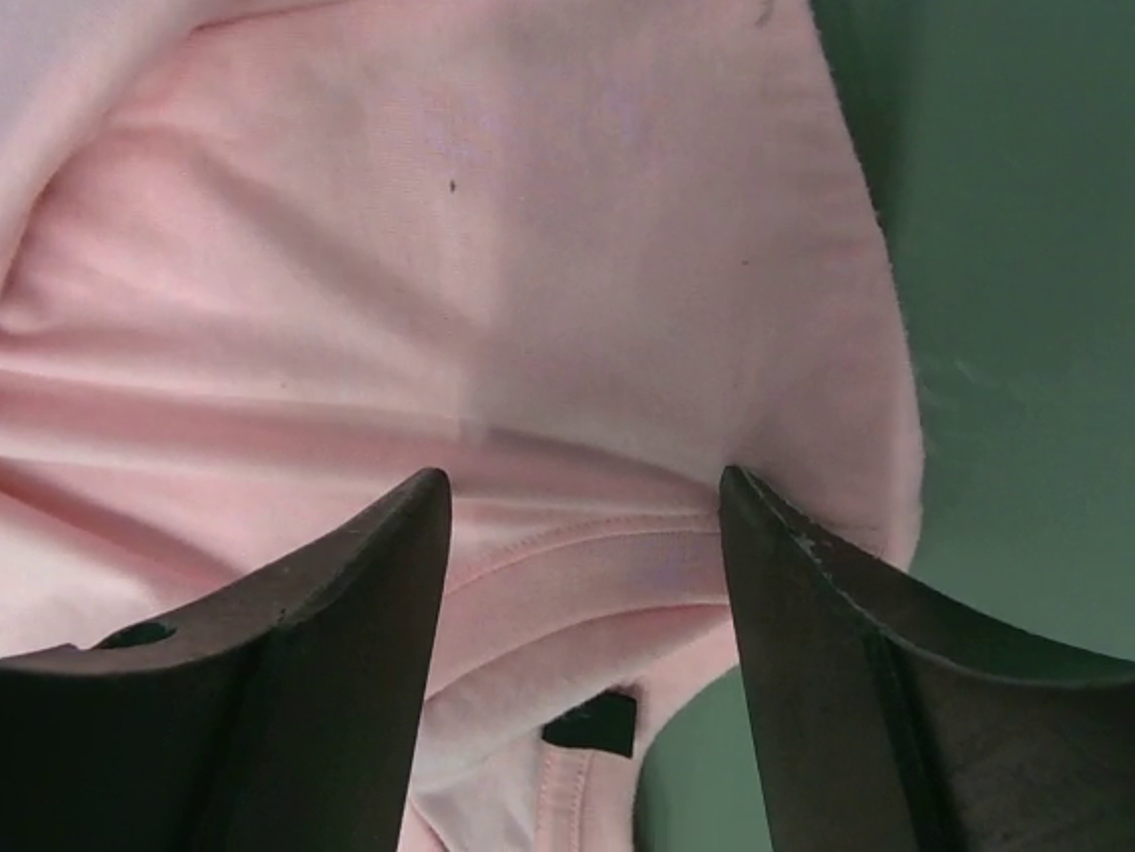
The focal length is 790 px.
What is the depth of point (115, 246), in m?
0.154
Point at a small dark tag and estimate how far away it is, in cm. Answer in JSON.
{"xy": [601, 720], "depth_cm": 17.3}
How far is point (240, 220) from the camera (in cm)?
14.5
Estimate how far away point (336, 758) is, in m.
0.083
